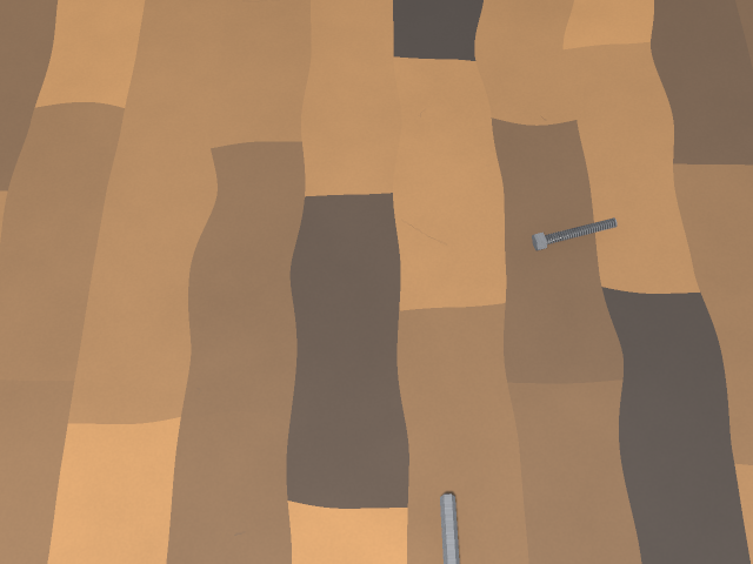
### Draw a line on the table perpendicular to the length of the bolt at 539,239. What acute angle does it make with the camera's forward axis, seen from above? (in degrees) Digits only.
16

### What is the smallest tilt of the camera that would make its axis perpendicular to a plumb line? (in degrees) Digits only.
56

